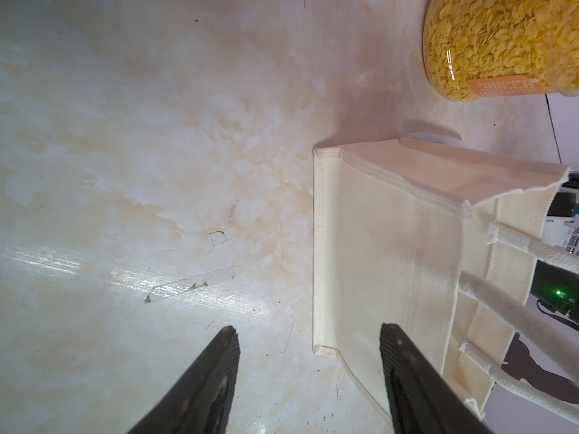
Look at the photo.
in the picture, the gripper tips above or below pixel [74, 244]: below
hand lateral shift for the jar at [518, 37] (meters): right by 0.184
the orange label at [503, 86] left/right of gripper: right
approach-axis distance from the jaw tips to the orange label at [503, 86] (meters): 0.213
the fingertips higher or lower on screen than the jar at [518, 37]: lower
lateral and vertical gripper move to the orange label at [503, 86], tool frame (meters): right by 0.201, then up by 0.072
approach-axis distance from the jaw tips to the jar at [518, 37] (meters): 0.190
